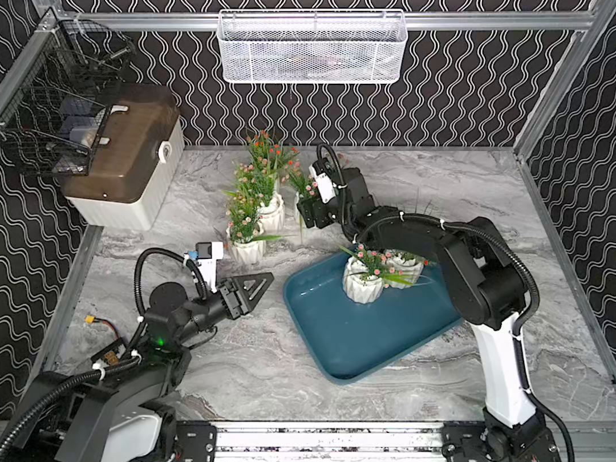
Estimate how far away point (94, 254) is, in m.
1.017
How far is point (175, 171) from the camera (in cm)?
115.7
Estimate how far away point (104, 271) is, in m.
0.983
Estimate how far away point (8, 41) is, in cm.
81.3
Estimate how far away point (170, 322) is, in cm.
65.2
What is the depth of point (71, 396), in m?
0.478
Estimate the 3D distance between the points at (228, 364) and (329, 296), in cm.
25.1
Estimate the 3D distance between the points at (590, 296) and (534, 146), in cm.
44.0
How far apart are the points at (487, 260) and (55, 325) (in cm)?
90.6
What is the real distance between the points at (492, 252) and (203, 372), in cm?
59.2
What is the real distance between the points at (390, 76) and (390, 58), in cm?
5.7
